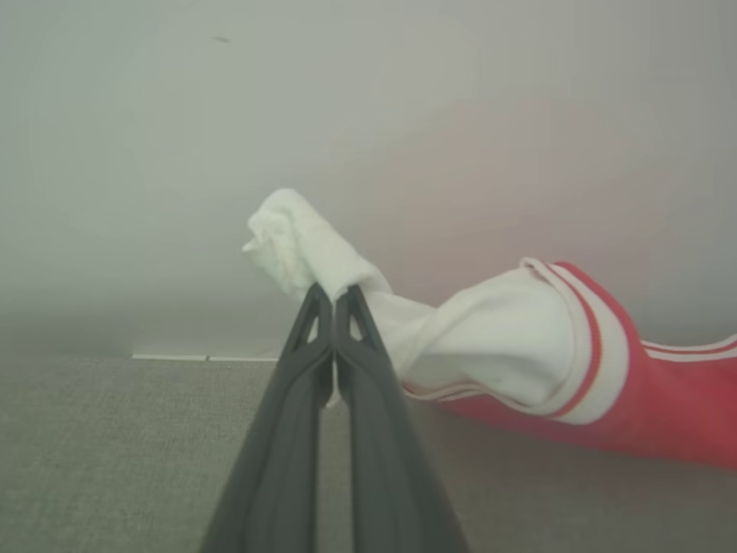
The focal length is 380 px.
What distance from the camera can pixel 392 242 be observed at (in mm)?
366

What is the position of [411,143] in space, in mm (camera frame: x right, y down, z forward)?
(36, -111, 310)

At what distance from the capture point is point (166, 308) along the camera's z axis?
372 millimetres

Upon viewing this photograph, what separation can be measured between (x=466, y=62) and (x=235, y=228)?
24.1 cm

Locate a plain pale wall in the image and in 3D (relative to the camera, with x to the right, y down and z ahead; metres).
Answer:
[170, 153], at (-0.168, -0.104, 0.306)

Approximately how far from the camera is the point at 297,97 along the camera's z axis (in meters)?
0.28

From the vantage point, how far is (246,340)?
39.1cm

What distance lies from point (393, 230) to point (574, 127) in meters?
0.17

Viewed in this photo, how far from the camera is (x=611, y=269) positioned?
1.325 feet

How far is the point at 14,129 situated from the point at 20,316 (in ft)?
0.63

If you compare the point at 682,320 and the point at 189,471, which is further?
the point at 682,320

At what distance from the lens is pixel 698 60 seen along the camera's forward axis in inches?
10.93

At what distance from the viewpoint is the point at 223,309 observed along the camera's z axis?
37.6 centimetres

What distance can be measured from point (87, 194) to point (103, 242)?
1.84 inches

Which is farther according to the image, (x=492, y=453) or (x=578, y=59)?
(x=578, y=59)

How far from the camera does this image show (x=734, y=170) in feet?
1.10

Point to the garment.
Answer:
(707, 400)

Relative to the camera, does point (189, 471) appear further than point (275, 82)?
No

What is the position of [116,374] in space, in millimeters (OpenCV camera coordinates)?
(-157, 61, 227)
